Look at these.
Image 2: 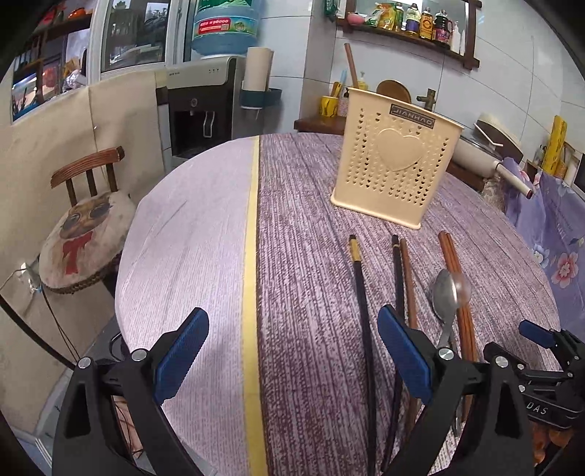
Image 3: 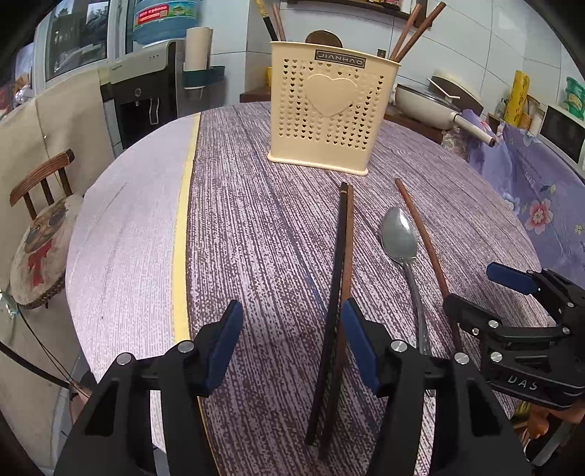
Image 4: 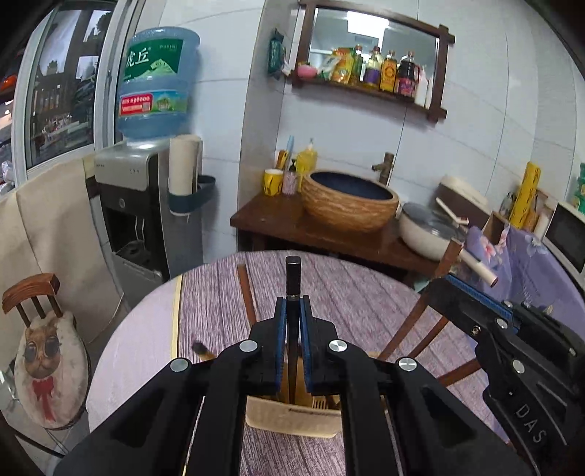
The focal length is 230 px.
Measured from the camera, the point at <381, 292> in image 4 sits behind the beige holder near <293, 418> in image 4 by 351 mm.
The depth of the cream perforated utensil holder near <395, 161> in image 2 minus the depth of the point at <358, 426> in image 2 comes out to 125 mm.
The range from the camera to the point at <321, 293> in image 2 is 183 mm.
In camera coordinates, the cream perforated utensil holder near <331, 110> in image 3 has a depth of 213 mm.
